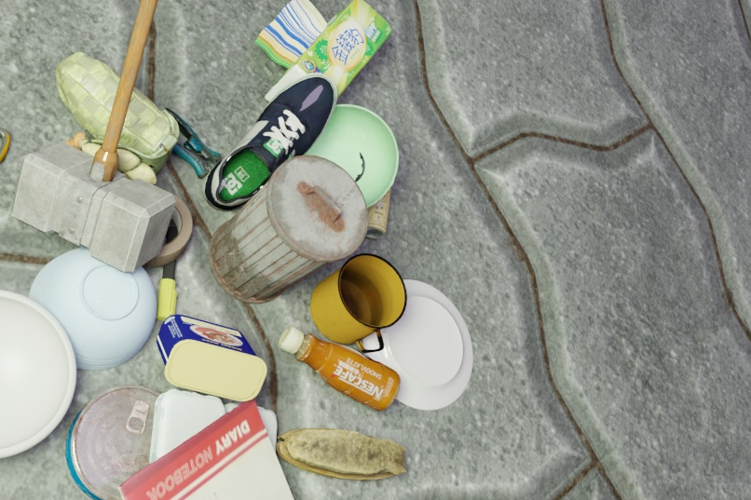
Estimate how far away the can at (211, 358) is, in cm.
100.3
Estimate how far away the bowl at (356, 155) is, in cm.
120.3
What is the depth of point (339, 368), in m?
1.08
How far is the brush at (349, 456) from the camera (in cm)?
107.0
